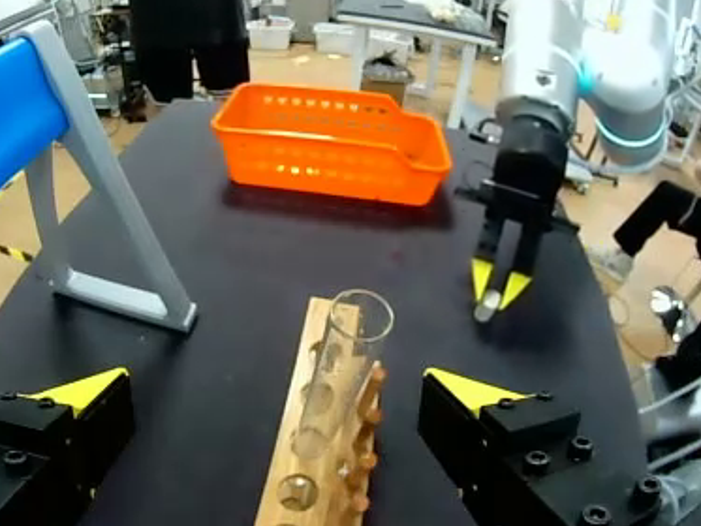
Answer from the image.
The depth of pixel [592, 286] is 45.6 cm.
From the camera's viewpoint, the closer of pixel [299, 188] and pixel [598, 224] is pixel [299, 188].
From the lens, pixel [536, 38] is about 35.4 cm away.
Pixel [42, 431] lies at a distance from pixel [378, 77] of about 240.0 cm.
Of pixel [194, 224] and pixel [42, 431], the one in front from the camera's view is pixel [42, 431].
